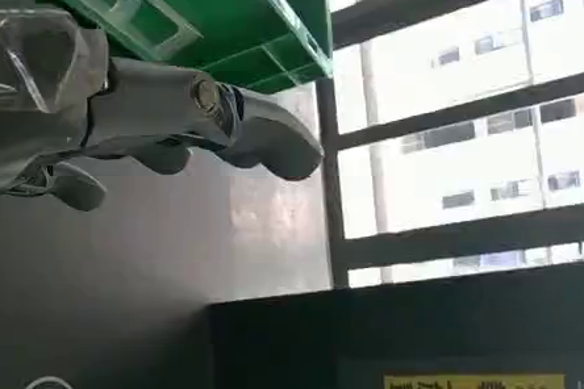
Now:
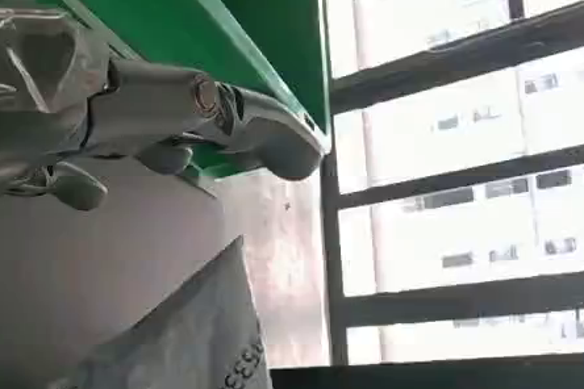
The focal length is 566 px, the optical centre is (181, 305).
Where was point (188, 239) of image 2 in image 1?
[193, 170]
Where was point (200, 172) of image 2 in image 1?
hidden
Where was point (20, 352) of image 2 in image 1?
[35, 278]
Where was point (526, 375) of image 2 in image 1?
[536, 285]
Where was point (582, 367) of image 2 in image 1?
out of view
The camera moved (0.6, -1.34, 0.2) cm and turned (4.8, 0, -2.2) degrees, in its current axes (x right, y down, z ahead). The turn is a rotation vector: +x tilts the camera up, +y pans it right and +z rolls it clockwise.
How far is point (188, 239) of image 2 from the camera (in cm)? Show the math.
Same point in image 1: (193, 170)
Lens distortion: small
With the camera's turn undone = (193, 170) rotated by (-4.8, 0, 2.2) degrees = (197, 220)
Disparity in y = 220 − 239 = -19 px
Pixels from centre = 220 − 305 = -85 px
Depth = (focal length × move down − pixels from centre × move ahead) ÷ disparity = (566 × (-1.34) − (-85) × 0.2) ÷ (-19) = (-758.44 − (-17)) ÷ (-19) = -741.44 ÷ (-19) = 39.0 cm
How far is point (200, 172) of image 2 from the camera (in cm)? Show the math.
Same point in image 1: hidden, so can't triangulate
Depth ≈ 40.2 cm
